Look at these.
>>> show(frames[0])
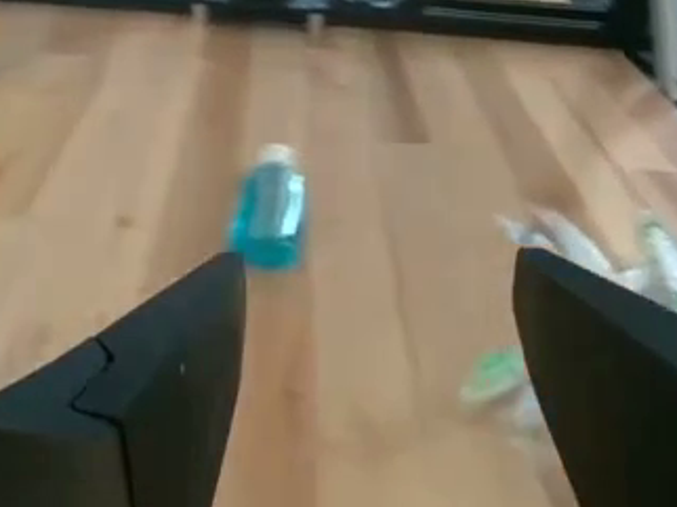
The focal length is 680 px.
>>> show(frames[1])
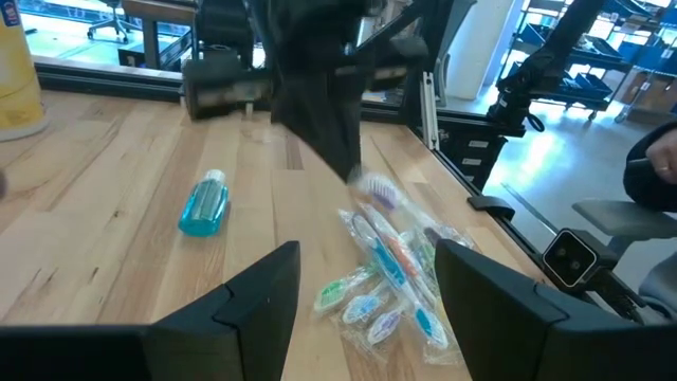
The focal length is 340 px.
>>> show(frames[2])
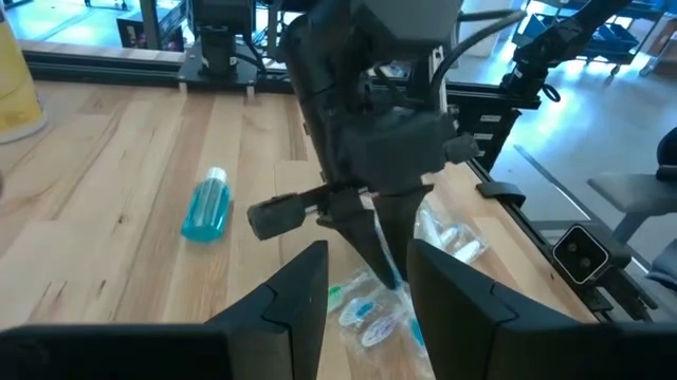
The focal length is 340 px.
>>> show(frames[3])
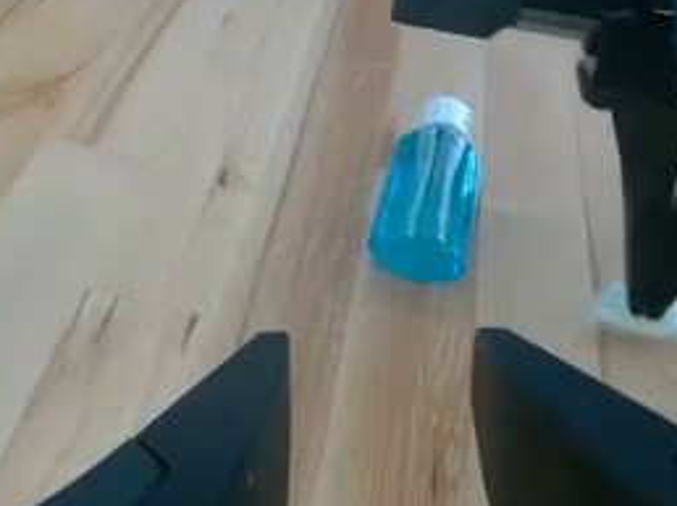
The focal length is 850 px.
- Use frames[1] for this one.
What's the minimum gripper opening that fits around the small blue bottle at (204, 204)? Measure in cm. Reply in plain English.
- The width across the small blue bottle at (204, 204) works out to 3.9 cm.
